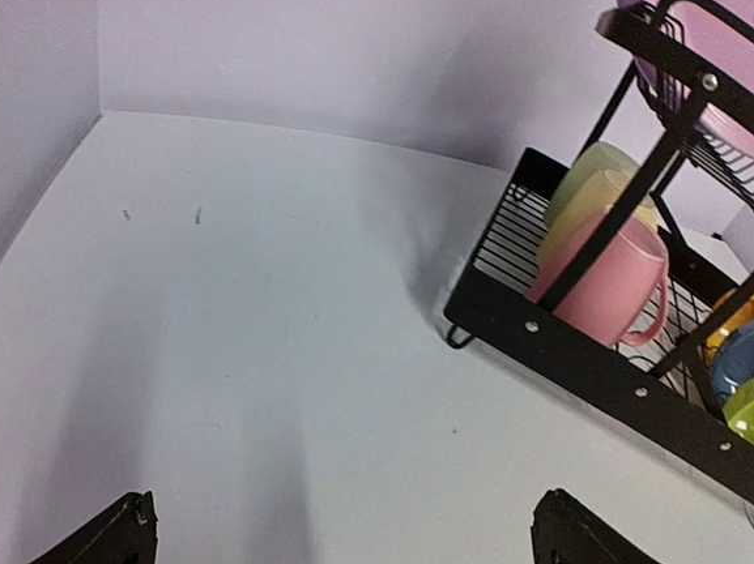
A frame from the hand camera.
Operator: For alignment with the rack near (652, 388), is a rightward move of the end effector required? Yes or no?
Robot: yes
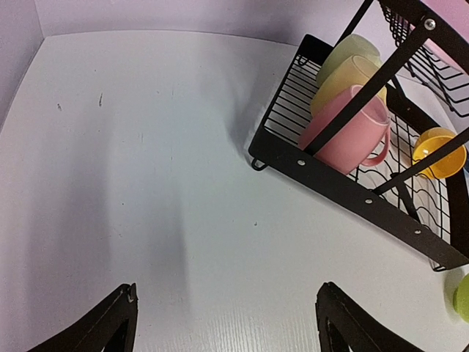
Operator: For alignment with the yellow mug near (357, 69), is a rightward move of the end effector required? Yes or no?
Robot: yes
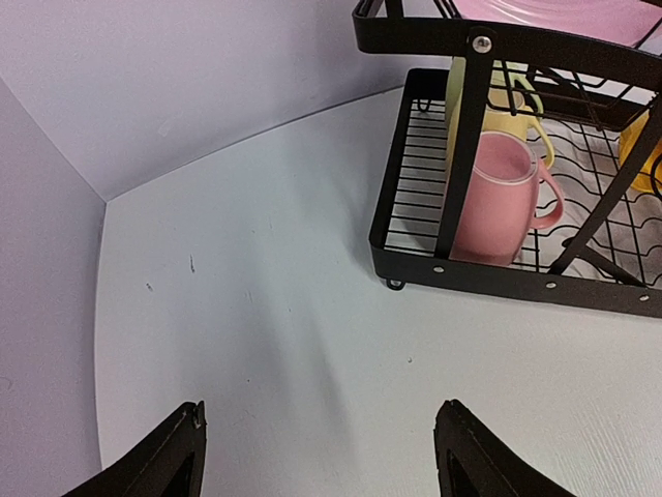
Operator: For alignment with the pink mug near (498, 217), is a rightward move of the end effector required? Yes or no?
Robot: yes
